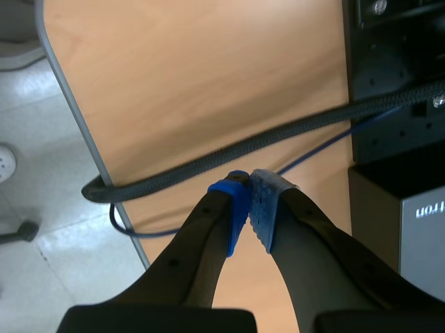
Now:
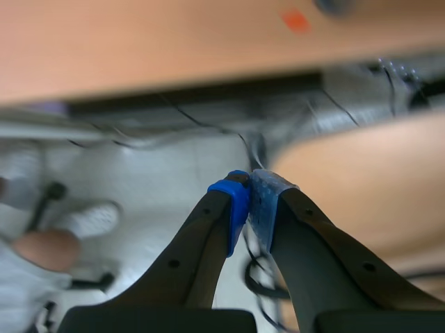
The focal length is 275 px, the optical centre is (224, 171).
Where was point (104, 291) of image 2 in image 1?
[30, 240]
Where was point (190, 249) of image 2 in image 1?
on the gripper
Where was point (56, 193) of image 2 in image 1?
out of view
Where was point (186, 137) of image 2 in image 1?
hidden
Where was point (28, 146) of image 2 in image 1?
out of view
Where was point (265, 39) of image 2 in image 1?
out of view
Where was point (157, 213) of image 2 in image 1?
[63, 146]
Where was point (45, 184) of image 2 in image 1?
out of view
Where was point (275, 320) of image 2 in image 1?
[124, 228]
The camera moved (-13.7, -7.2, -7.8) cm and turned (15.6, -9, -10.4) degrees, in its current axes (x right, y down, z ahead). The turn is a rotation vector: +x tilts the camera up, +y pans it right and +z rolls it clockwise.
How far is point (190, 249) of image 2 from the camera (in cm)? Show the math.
In image 1: it moves with the camera, so can't triangulate
Depth ≈ 7.4 cm
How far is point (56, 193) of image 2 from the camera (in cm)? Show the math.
In image 1: out of view, so can't triangulate
Depth ≈ 110.1 cm
